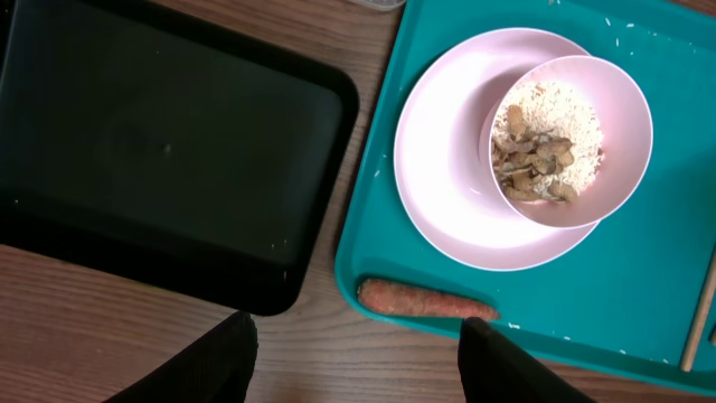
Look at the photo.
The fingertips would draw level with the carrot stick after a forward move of 158 millimeters.
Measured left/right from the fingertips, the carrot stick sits 54 millimeters right.
